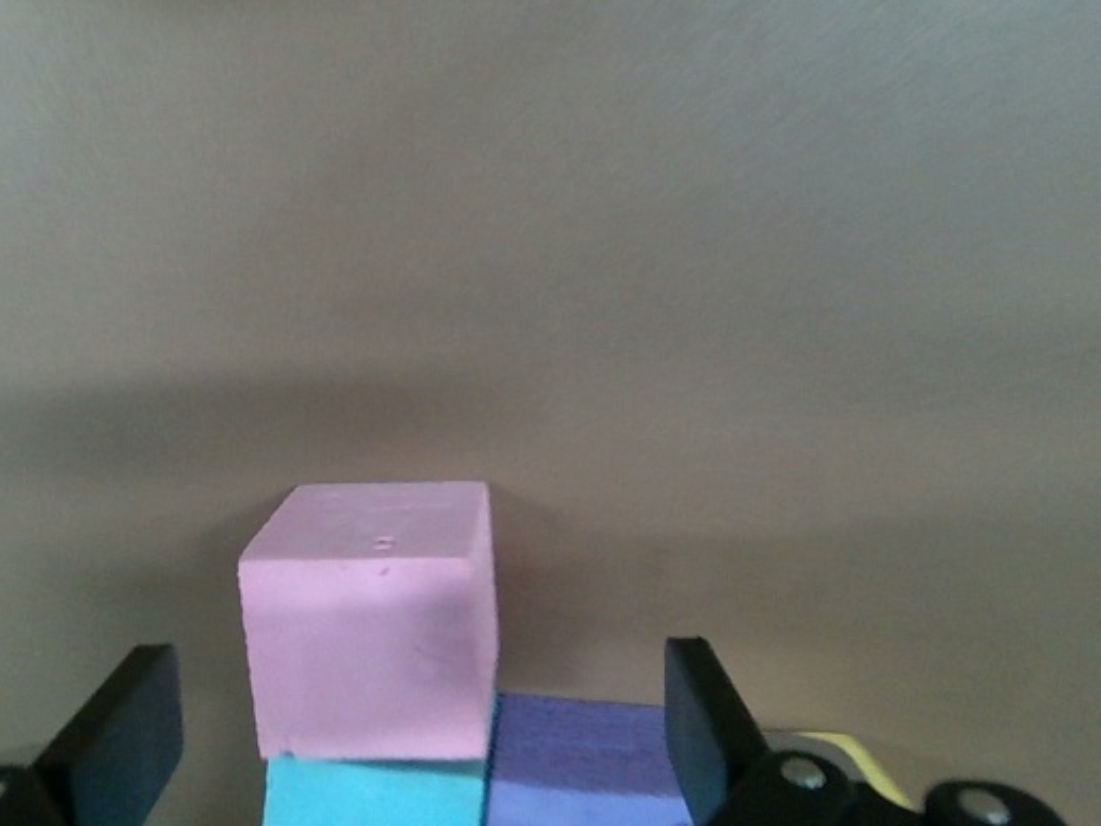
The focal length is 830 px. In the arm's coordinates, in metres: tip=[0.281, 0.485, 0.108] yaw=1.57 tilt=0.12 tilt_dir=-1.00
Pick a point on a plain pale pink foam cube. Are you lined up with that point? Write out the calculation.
Plain pale pink foam cube: pixel (363, 580)
Where the gripper would land: (462, 522)
Gap right in the picture ≈ -0.025 m
Gap up in the picture ≈ -0.011 m
Picture right, in the arm's axes = (cos(yaw), sin(yaw)) = (cos(1.57), sin(1.57)) = (0.001, 1.000)
Picture up, in the arm's axes = (-sin(yaw), cos(yaw)) = (-1.000, 0.001)
Move = gap right · picture right + gap up · picture up = -0.025 · (0.001, 1.000) + (-0.011) · (-1.000, 0.001) = (0.011, -0.025) m
Goal = tip + move = (0.281, 0.485) + (0.011, -0.025) = (0.292, 0.460) m
Length of the move = √(0.011² + (-0.025)²) = 0.027 m
Lined up (within 0.02 m)? 0.027 ≥ 0.02, so no
